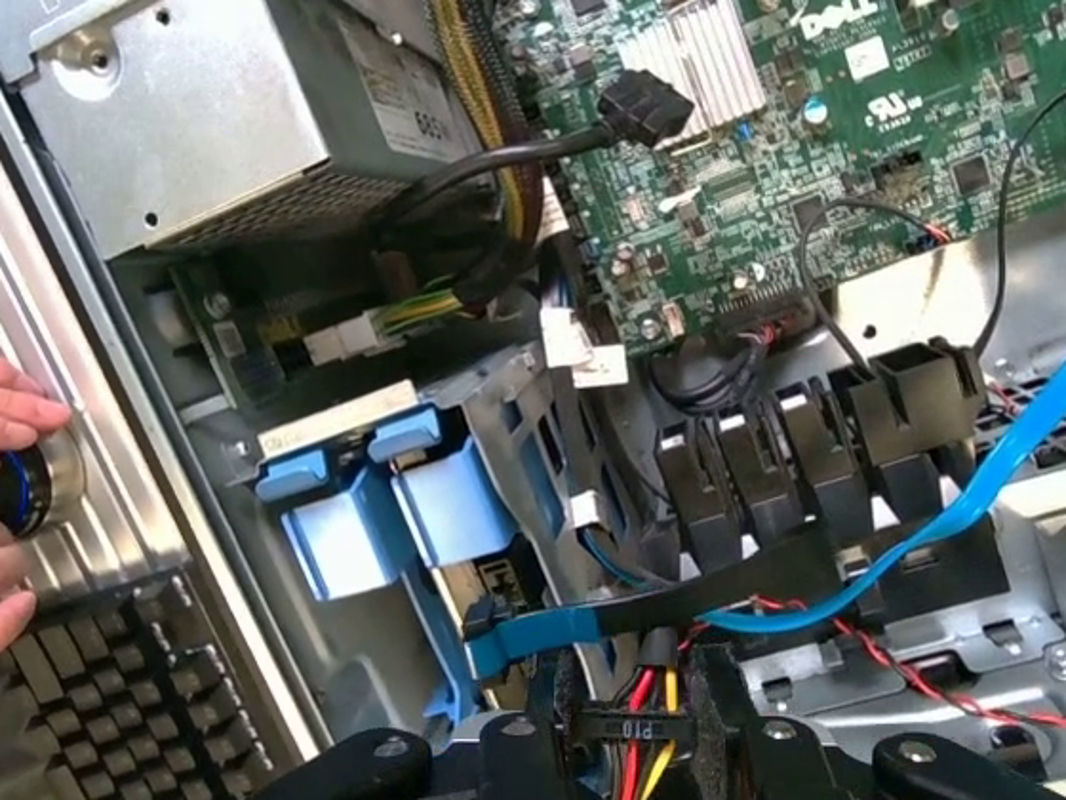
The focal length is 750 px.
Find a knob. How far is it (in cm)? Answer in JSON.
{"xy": [35, 486], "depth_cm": 36.3}
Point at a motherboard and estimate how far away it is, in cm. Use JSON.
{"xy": [861, 58], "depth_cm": 27.4}
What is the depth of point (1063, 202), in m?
0.28
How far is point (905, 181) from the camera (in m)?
0.28
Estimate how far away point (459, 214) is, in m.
0.29
